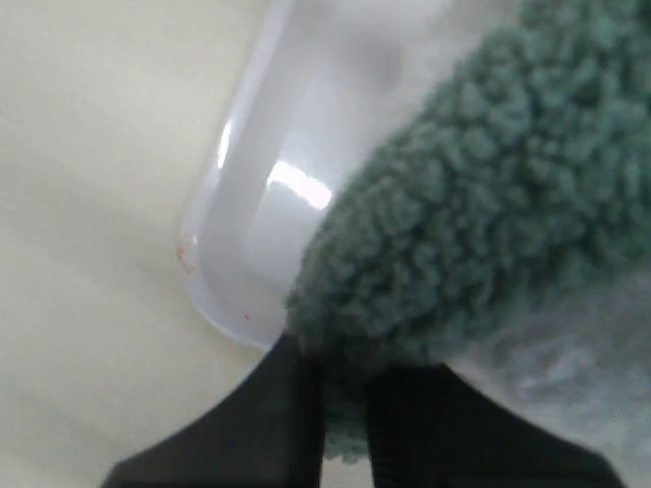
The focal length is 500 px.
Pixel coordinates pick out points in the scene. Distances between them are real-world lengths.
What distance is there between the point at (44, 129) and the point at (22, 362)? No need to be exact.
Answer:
~8 centimeters
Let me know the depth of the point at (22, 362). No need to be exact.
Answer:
~17 centimeters
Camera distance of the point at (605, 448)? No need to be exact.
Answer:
~17 centimeters
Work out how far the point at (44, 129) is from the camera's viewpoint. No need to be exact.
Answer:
~17 centimeters
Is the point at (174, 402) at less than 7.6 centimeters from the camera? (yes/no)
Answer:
no
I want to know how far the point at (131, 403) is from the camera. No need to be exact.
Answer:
~17 centimeters
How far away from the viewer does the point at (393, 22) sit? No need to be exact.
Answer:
~17 centimeters
